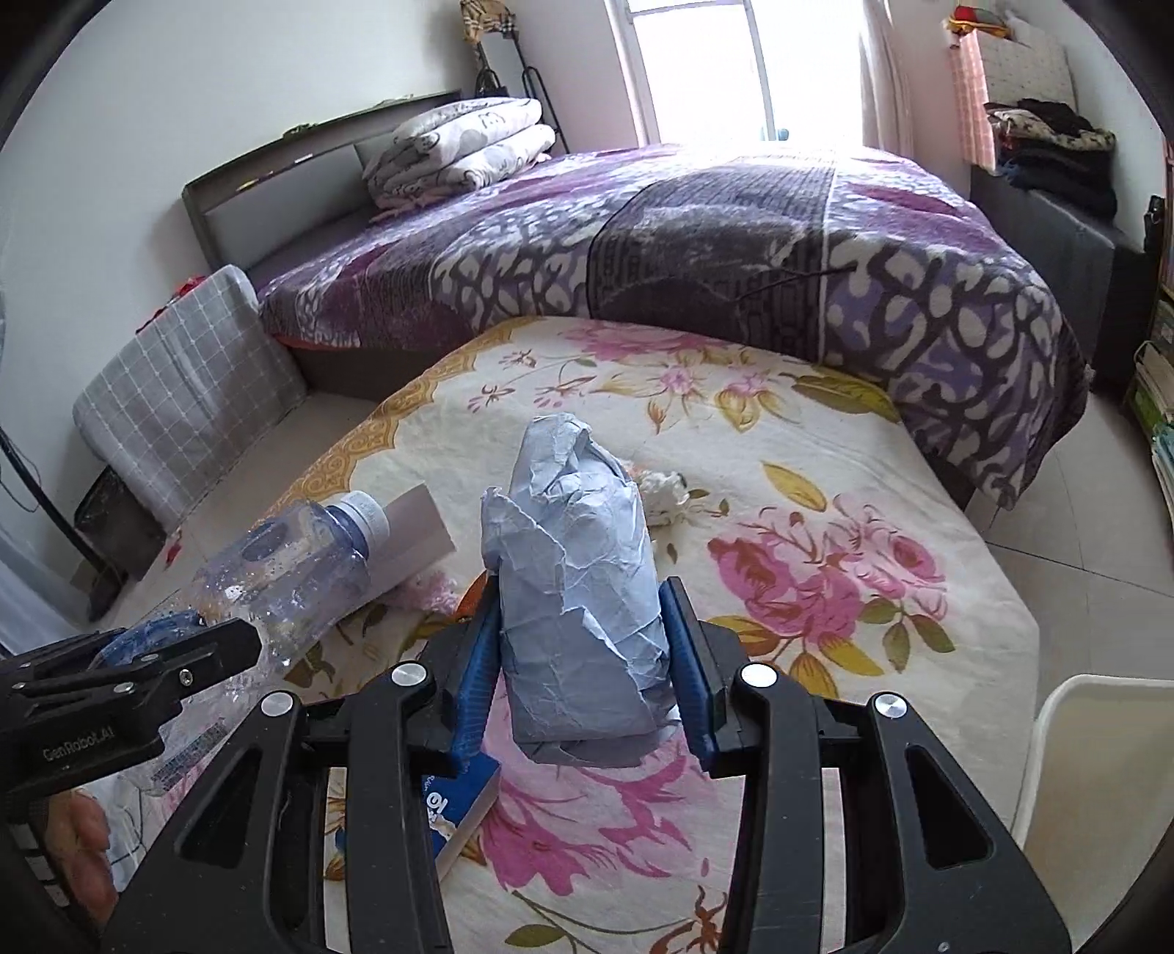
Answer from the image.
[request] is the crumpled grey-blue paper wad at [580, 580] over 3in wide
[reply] no
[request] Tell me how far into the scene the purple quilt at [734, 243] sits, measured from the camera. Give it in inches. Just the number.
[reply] 15.7
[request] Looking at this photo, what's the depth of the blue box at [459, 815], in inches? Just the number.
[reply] 6.2
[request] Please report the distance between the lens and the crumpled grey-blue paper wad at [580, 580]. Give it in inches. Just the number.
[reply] 4.0
